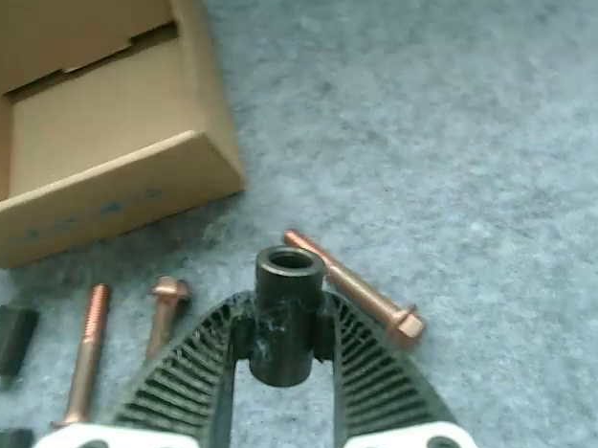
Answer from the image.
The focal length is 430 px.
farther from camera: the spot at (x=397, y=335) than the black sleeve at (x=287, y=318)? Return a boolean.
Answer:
true
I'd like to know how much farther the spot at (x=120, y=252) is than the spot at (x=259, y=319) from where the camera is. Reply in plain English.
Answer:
Something like 12.2 centimeters.
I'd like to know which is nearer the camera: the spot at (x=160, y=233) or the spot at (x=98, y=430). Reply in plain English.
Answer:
Going with the spot at (x=98, y=430).
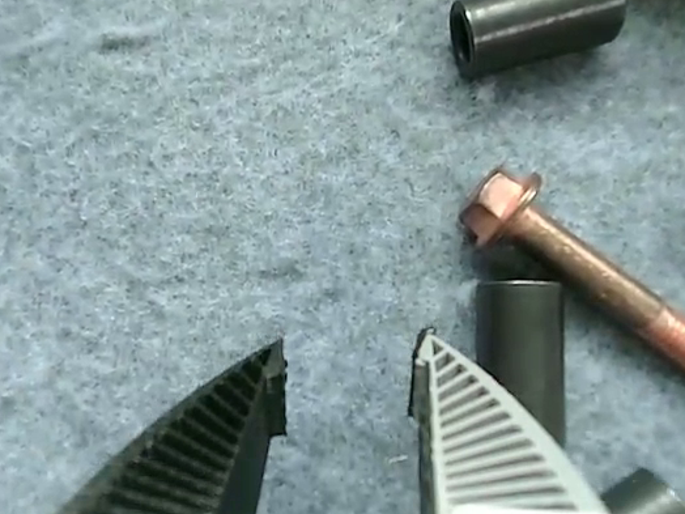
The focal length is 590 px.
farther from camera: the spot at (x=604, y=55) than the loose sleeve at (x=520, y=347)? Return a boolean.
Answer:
true
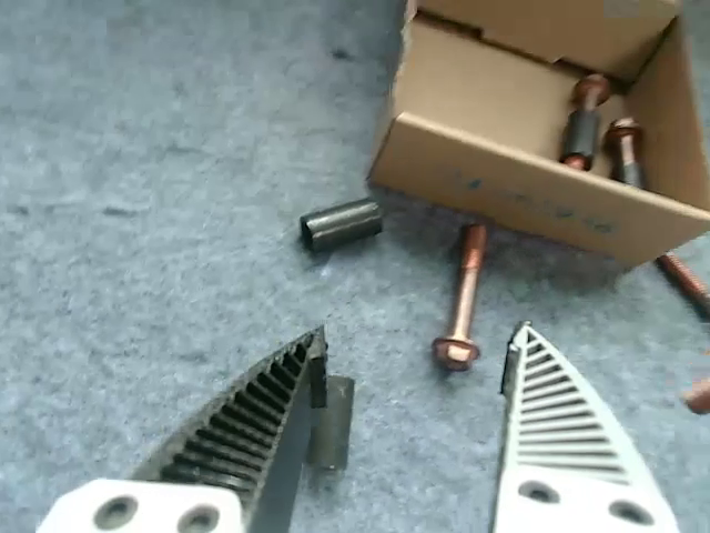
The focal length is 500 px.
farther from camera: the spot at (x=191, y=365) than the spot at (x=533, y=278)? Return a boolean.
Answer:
false
